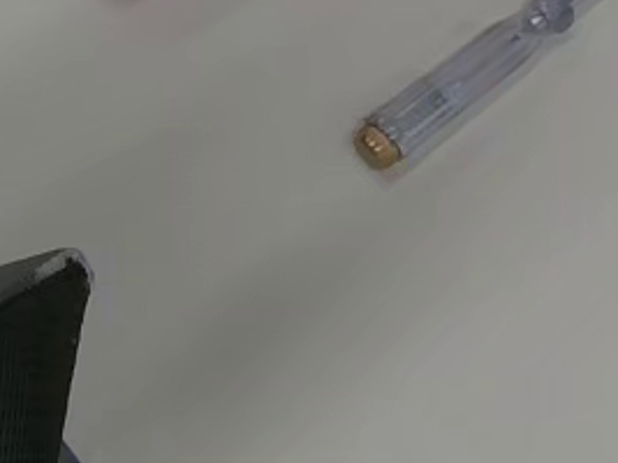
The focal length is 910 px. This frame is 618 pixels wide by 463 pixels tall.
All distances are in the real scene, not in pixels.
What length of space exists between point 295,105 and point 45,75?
0.226 ft

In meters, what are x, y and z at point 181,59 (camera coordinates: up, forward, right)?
(0.048, 0.252, -0.035)

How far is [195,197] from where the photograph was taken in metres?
0.248

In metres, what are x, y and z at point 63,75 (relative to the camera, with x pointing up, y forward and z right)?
(0.043, 0.248, -0.067)

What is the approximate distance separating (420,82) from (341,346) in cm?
7.7

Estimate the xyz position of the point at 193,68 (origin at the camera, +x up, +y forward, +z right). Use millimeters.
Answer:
(45, 252, -32)

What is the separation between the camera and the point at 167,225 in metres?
0.246

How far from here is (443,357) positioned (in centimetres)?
24.8

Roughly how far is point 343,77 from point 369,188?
0.106ft

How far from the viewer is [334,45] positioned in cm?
25.5

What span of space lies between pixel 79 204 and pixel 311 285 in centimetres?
6.6

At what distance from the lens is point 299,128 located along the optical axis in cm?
25.2

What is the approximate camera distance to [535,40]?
0.259 metres

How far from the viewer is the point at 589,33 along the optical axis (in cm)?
26.4

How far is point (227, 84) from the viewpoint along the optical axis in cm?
25.2

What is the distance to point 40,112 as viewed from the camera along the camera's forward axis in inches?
9.71

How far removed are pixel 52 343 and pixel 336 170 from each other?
163mm

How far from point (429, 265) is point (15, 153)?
11.6cm
